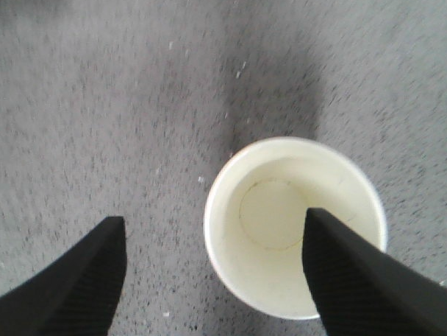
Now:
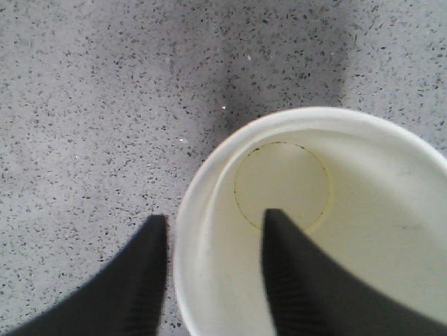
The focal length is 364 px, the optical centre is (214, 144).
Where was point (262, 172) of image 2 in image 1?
[258, 201]
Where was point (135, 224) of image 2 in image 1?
[163, 243]
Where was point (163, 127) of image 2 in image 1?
[186, 169]
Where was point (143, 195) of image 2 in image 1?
[170, 220]
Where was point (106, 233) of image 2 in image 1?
[140, 250]
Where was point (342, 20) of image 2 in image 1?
[310, 96]
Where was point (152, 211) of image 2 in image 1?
[176, 232]
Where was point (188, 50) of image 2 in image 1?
[205, 115]
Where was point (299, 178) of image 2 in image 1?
[286, 206]
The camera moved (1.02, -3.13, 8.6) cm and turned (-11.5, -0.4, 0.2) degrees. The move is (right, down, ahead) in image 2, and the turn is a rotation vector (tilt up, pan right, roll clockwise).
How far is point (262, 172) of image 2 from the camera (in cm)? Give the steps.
Match in image 1: (258, 201)
Lens distortion: small
Without the rotation = (258, 201) rotated by (11.5, 0.4, -0.2) degrees = (260, 127)
Parallax in y = 127 - 172 = -45 px
Pixels from centre = 127 - 144 = -17 px
Depth = (focal length · move down - pixels from centre · move ahead) / parallax = (364 · (-3.13) - (-17) · 8.6) / (-45) = (-1139.32 - (-146.2)) / (-45) = -993.12 / (-45) = 22.1 cm
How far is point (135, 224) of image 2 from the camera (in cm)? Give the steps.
Match in image 1: (163, 243)
Lens distortion: small
Without the rotation = (163, 243) rotated by (11.5, 0.4, -0.2) degrees = (167, 168)
Parallax in y = 168 - 224 = -56 px
Pixels from centre = 168 - 144 = 24 px
Depth = (focal length · move down - pixels from centre · move ahead) / parallax = (364 · (-3.13) - 24 · 8.6) / (-56) = (-1139.32 - 206.4) / (-56) = -1345.72 / (-56) = 24.0 cm
